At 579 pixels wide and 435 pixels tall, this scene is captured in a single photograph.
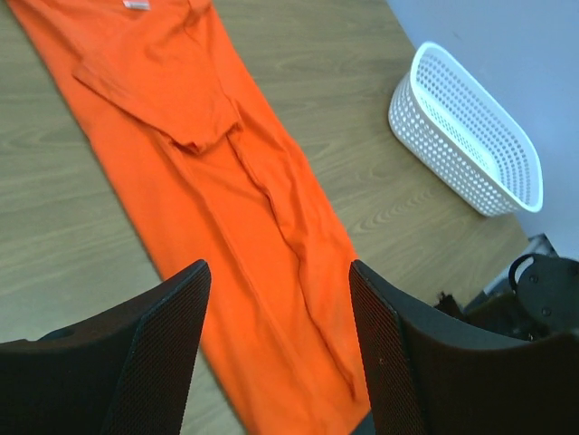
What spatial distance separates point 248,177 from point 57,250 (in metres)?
0.212

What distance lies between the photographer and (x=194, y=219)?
0.378 metres

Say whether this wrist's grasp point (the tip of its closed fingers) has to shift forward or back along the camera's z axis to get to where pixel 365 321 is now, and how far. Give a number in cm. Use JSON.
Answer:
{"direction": "back", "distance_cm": 3.1}

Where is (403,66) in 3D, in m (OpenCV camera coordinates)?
(0.242, -0.340, 0.767)

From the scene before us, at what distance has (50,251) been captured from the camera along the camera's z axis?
11.93 inches

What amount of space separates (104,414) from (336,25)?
762 mm

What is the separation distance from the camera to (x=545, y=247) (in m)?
0.825

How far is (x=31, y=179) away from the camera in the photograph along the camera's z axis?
0.316 meters

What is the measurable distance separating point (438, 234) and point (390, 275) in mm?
157

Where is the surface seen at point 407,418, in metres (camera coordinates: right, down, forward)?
(0.025, 0.042, 0.076)

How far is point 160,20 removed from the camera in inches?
17.48

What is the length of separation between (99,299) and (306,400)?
8.96 inches

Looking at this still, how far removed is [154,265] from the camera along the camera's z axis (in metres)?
0.344

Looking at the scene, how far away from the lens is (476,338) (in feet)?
0.219

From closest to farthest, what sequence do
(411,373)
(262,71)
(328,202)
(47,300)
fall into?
(411,373) → (47,300) → (328,202) → (262,71)

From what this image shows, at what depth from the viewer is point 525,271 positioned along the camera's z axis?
0.299 m

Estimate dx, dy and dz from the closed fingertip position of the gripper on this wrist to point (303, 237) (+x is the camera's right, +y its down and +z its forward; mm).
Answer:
(20, 2, 289)

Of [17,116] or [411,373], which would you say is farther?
[17,116]

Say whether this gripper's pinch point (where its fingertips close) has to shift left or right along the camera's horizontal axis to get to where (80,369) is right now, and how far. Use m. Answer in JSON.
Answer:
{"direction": "left", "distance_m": 0.031}

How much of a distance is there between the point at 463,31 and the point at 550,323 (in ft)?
2.422

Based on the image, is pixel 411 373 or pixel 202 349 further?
pixel 202 349

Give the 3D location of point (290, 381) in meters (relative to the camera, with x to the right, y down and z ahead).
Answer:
(-0.001, 0.167, 0.369)

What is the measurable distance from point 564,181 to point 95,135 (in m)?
0.892

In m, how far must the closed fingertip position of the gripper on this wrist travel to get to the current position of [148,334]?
0.070

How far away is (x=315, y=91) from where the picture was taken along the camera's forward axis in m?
0.576

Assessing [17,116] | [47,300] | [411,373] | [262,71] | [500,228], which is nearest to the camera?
[411,373]

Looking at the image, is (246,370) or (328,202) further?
(328,202)
